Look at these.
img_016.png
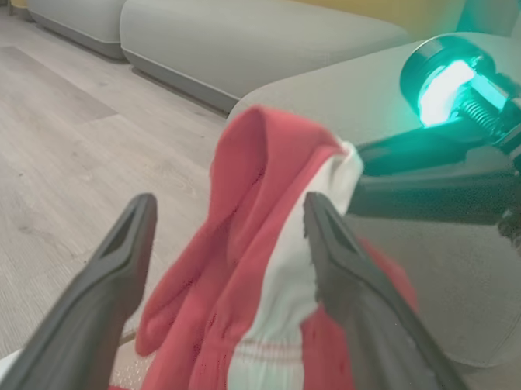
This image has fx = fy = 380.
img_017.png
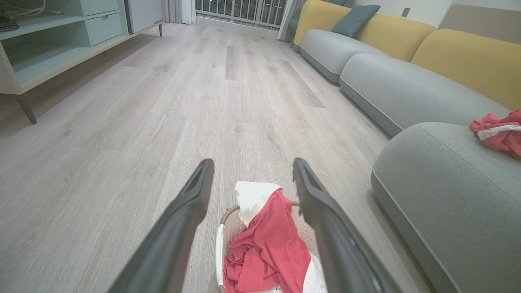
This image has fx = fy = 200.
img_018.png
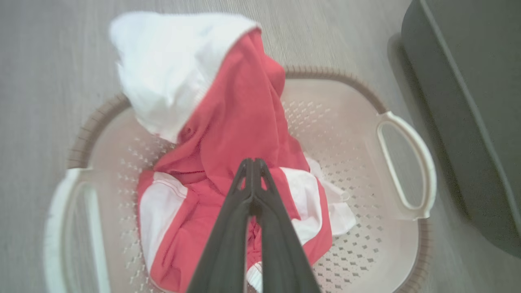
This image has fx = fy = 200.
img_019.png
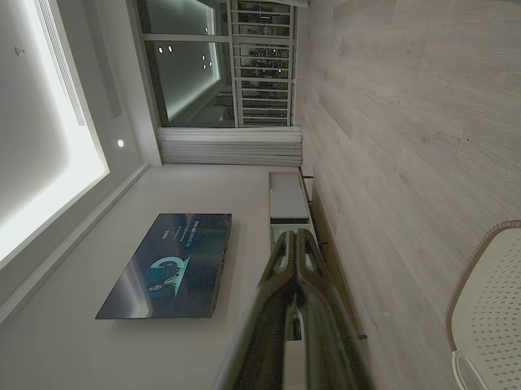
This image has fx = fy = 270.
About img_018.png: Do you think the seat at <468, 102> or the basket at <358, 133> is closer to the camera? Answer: the basket
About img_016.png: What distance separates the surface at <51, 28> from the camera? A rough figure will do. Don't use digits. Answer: two hundred twenty-nine centimetres
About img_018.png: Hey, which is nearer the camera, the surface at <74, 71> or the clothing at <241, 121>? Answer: the clothing at <241, 121>
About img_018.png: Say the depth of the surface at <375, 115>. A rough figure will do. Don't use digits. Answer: twenty-three centimetres
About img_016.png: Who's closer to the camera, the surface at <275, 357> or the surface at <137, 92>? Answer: the surface at <275, 357>
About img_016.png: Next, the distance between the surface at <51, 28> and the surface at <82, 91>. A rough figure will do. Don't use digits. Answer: one hundred twelve centimetres
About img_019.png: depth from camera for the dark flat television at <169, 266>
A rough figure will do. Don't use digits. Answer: two hundred twenty-five centimetres
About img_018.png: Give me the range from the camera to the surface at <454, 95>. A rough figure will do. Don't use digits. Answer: thirty-six centimetres
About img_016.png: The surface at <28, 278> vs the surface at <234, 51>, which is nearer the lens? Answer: the surface at <28, 278>
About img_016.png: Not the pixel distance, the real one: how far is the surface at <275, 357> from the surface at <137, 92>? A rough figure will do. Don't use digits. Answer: one hundred sixty-six centimetres
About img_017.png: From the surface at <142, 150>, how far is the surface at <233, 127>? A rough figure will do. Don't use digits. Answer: forty-four centimetres
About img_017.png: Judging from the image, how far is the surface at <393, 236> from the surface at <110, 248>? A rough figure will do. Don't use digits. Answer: eighty-seven centimetres
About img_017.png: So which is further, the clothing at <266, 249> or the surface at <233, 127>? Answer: the surface at <233, 127>
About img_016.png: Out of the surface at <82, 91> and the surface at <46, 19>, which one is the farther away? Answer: the surface at <46, 19>
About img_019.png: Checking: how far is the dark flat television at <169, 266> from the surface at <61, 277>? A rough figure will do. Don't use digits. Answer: ninety-four centimetres
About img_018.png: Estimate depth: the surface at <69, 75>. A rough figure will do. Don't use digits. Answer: twenty-nine centimetres
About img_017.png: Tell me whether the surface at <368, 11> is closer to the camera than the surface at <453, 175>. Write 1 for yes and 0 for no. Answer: 0
